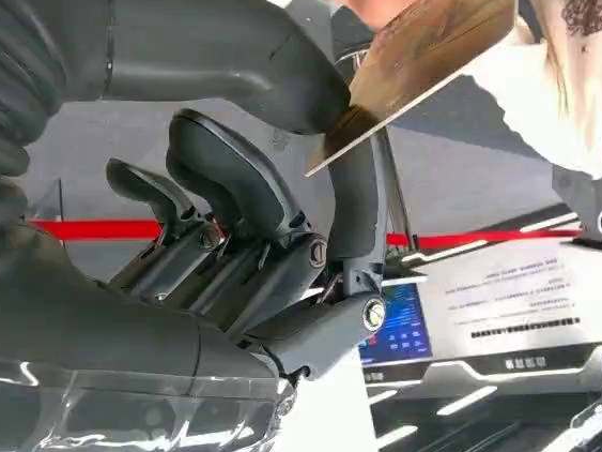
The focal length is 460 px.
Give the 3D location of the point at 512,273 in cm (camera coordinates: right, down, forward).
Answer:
(326.5, 73.5, 684.4)

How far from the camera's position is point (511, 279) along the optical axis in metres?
6.85

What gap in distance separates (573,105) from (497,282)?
7.03 metres

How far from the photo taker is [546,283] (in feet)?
21.43

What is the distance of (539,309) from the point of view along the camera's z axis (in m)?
6.58

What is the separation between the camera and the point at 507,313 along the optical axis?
270.60 inches

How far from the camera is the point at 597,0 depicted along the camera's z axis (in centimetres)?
53.7

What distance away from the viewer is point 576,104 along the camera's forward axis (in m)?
0.57

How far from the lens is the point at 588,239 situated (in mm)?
2724

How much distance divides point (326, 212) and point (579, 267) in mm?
6256

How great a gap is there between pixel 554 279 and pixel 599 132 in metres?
6.83

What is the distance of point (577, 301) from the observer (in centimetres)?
624.4

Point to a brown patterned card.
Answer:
(434, 47)

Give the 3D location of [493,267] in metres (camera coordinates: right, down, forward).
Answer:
(3.033, 0.649, 7.024)
